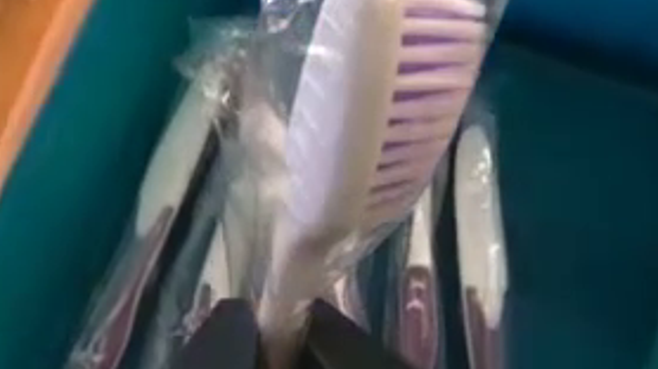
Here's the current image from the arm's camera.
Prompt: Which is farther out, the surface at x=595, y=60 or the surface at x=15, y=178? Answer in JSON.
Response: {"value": "surface at x=595, y=60"}

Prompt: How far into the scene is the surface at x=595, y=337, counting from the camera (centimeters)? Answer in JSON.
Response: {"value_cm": 23.3}

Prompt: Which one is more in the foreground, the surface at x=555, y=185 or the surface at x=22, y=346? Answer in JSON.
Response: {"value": "surface at x=22, y=346"}

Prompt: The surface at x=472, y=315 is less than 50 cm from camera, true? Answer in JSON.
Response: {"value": true}

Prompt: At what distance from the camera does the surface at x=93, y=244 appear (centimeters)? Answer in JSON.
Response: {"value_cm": 22.0}

